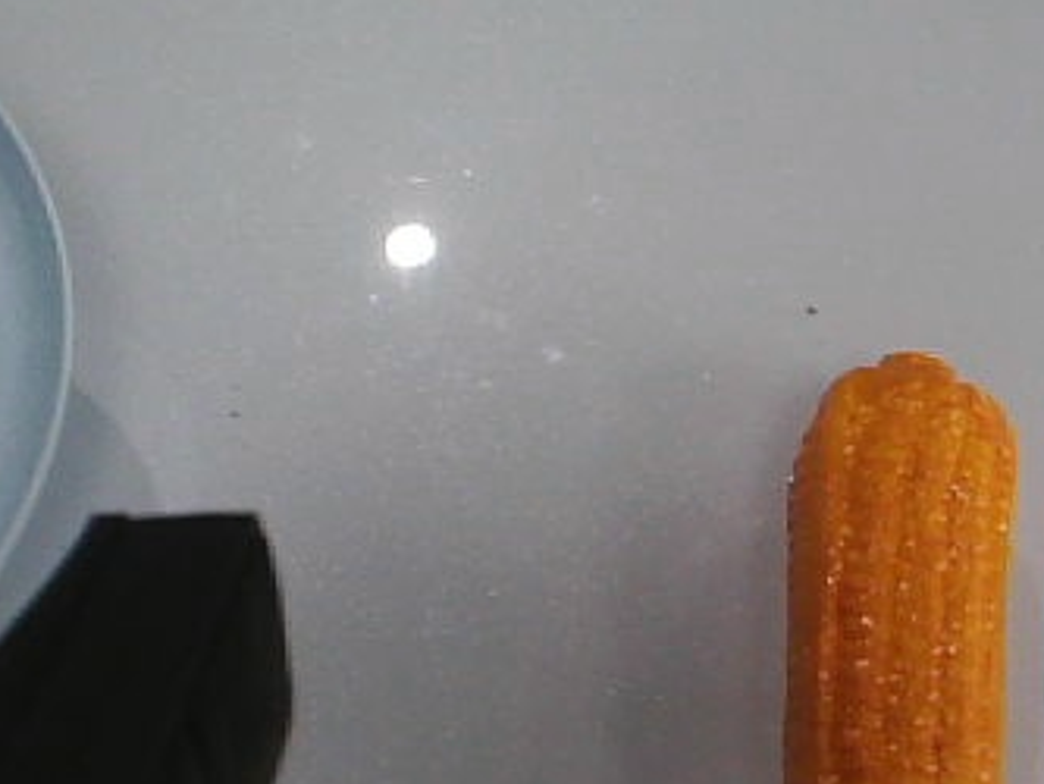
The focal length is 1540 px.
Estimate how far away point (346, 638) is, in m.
0.340
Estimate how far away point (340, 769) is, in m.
0.325
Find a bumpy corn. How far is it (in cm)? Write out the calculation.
Position in the image: (898, 666)
Edges: (788, 673), (1005, 676)
Span in the image = sqrt((1005 - 788)**2 + (676 - 673)**2) = 217 px
Actual span ~ 4.1 cm
Distance from the camera = focal length * actual span / span in the image = 1540 * 4.1 / 217 = 29.1 cm
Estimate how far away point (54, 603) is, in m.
0.093
